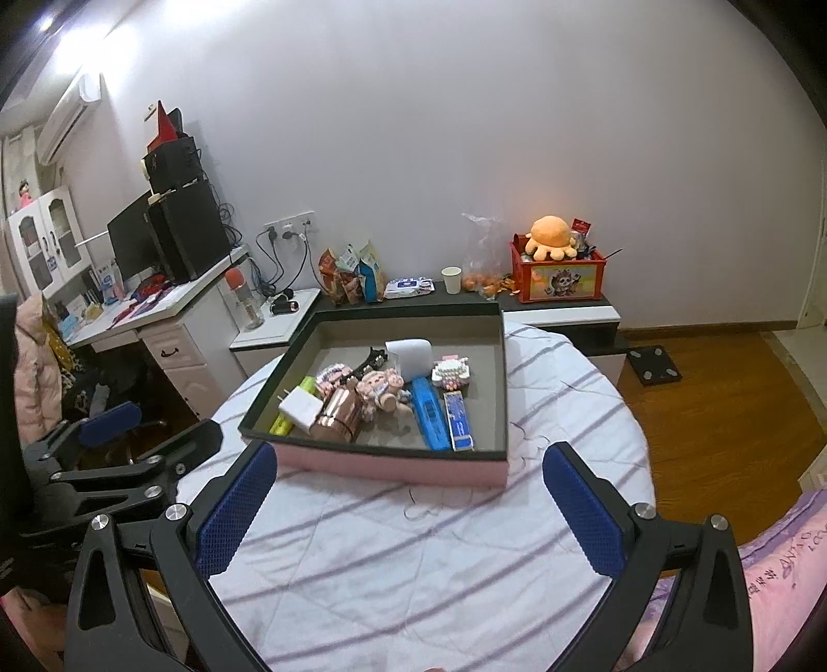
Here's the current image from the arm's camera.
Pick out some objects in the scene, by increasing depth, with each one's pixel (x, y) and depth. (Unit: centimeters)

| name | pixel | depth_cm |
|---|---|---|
| pink and black box | [392, 447] | 26.5 |
| rose gold bottle | [339, 420] | 32.1 |
| pink plush doll | [384, 391] | 33.5 |
| white charger | [300, 406] | 35.8 |
| orange octopus plush | [550, 235] | 95.7 |
| black computer tower | [189, 237] | 96.1 |
| red toy box | [547, 280] | 101.5 |
| white cup | [452, 276] | 116.5 |
| black bathroom scale | [652, 365] | 119.6 |

